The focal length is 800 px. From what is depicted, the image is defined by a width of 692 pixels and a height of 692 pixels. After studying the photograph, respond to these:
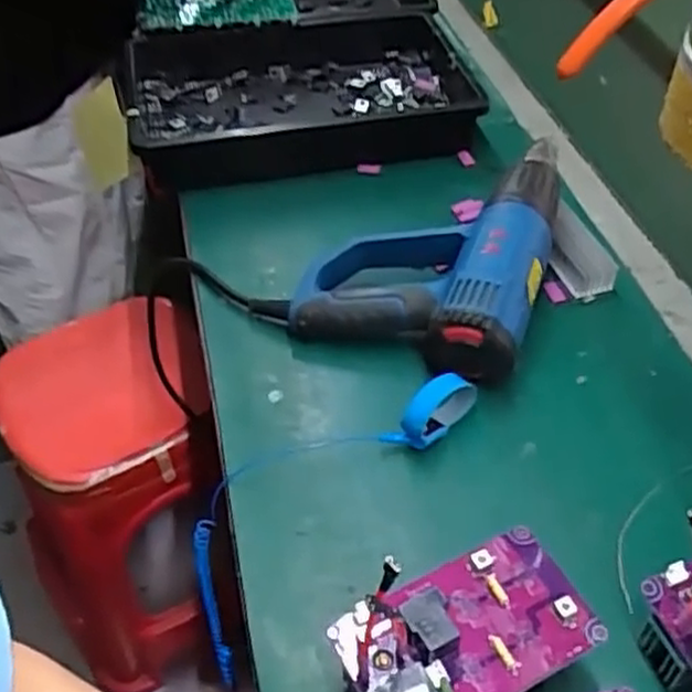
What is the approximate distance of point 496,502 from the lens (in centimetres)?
57.1

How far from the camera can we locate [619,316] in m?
0.690

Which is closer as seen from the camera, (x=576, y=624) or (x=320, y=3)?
(x=576, y=624)

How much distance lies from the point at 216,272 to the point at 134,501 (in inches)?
13.82

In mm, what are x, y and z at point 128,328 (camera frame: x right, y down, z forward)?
(-280, -23, 1049)

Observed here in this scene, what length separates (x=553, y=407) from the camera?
2.055 feet

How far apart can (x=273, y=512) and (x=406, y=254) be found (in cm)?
26.5

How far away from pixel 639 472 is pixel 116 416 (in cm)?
61.7

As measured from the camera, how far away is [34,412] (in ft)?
3.214

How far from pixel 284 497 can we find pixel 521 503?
0.558 ft

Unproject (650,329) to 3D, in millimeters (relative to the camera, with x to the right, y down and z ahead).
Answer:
(262, -14, 677)

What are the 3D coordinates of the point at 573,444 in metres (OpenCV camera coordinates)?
(0.173, 0.075, 0.600)

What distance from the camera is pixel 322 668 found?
1.578 ft

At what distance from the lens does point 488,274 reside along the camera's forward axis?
62.4cm

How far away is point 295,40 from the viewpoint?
90.1cm

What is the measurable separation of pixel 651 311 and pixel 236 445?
14.79 inches

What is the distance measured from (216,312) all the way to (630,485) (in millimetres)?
368

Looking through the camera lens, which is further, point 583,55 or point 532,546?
point 532,546

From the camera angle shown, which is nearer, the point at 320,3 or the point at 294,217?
the point at 294,217

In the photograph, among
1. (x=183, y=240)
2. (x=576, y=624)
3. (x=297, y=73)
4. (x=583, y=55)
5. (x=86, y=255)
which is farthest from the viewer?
(x=86, y=255)

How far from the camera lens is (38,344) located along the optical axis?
1054 mm

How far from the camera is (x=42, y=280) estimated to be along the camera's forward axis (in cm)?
112.3

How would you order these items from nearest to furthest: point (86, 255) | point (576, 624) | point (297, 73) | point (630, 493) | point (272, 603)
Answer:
1. point (576, 624)
2. point (272, 603)
3. point (630, 493)
4. point (297, 73)
5. point (86, 255)
